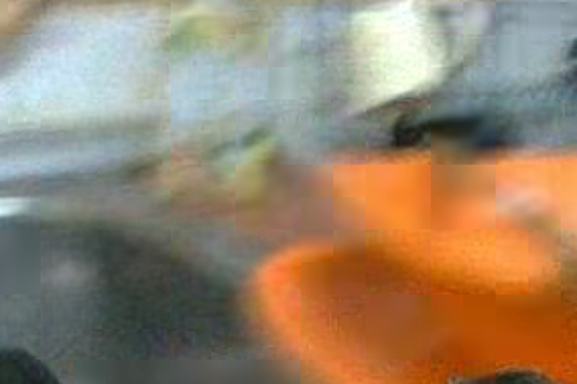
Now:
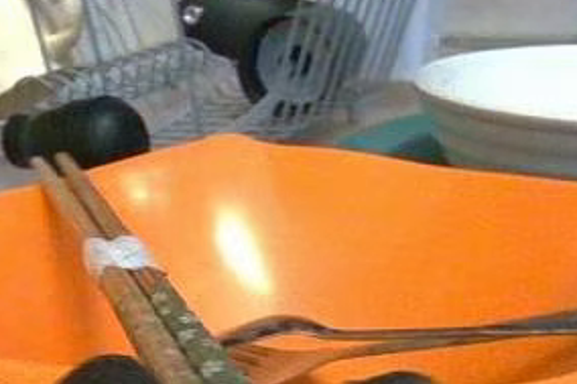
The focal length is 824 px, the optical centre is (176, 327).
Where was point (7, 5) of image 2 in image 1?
[415, 27]
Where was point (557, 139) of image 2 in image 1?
out of view
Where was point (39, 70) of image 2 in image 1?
[432, 83]
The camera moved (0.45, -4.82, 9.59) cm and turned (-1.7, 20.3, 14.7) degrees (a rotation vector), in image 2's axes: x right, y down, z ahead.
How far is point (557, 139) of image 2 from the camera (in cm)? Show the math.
In image 1: out of view, so can't triangulate
Depth: about 28.9 cm
